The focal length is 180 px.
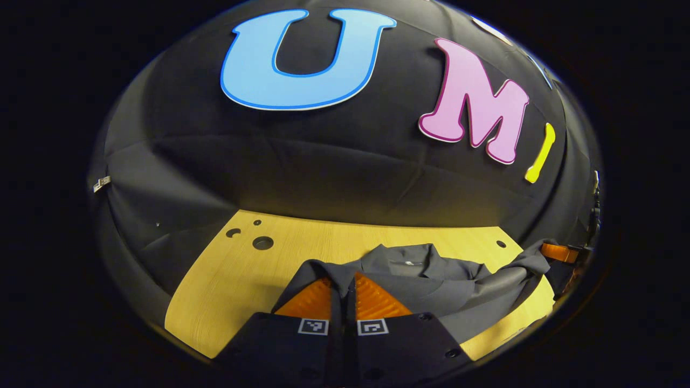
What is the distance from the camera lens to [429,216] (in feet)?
1.558

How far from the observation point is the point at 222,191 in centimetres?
38.9

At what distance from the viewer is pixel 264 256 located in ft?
1.125

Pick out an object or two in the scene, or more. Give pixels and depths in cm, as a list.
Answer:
- wooden table (242, 280): 26.7 cm
- grey collared shirt (431, 272): 33.3 cm

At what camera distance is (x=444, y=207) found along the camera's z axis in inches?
17.59

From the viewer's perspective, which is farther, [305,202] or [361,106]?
[305,202]

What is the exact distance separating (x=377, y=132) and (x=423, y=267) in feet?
1.188

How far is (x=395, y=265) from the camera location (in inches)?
14.15

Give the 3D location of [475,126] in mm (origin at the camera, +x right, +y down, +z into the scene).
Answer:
(294, -182, 273)

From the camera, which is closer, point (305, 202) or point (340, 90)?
point (340, 90)

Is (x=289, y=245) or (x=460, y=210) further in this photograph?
(x=460, y=210)

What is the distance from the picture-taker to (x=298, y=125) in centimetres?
28.7

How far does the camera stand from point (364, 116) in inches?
11.04

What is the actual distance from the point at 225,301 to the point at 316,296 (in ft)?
0.901

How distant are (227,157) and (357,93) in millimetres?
313

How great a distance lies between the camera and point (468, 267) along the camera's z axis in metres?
0.339

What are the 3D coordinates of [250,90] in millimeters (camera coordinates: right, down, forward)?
(-167, -218, 217)

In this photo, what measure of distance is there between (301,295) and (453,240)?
55.1cm
